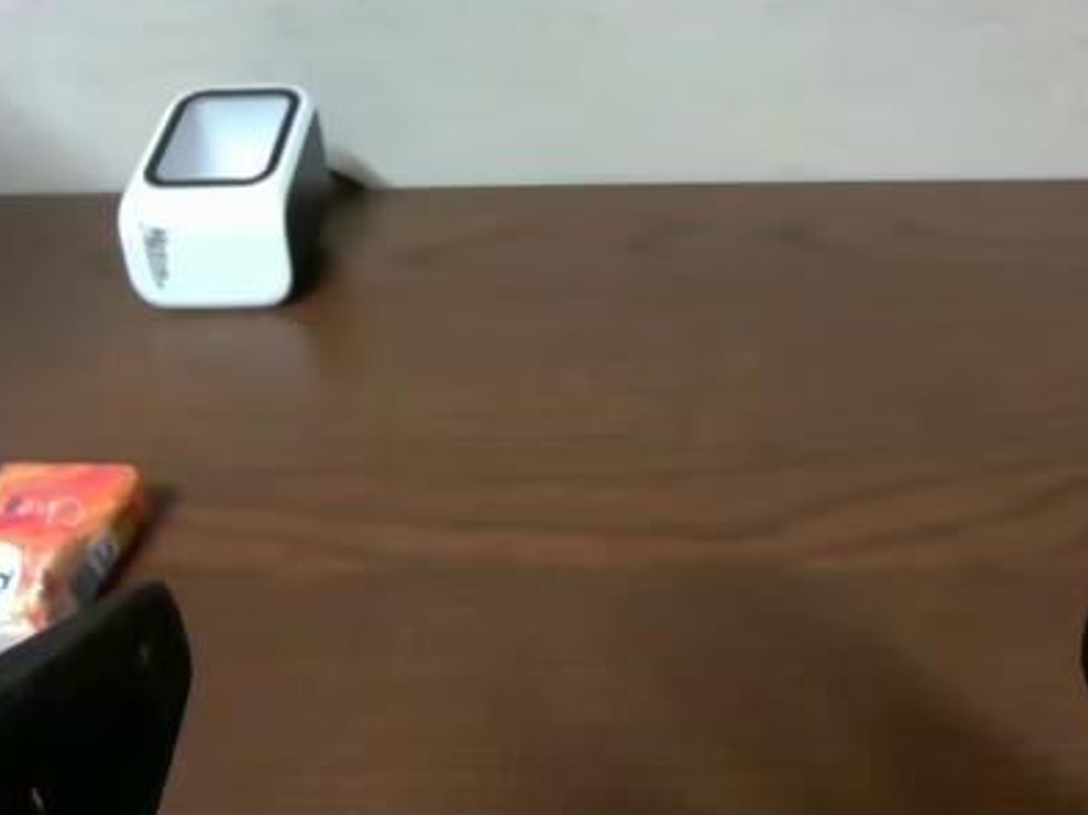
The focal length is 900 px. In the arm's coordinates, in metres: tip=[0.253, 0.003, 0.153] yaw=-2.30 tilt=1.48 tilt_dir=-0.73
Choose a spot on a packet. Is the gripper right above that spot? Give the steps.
Packet: pixel (12, 574)
Going straight down, the gripper lands: below the picture
Offset right in the picture ≈ -0.196 m
Offset up in the picture ≈ 0.137 m
Picture right, in the arm's axes = (cos(yaw), sin(yaw)) = (cos(-2.30), sin(-2.30)) = (-0.666, -0.746)
Picture up, in the arm's axes = (-sin(yaw), cos(yaw)) = (0.746, -0.666)
Move = offset right · picture right + offset up · picture up = -0.196 · (-0.666, -0.746) + 0.137 · (0.746, -0.666) = (0.233, 0.055) m
New position = tip + move = (0.253, 0.003) + (0.233, 0.055) = (0.486, 0.058) m
Length of the move = √(0.233² + 0.055²) = 0.239 m
Lined up (within 0.02 m)? 0.239 ≥ 0.02, so no
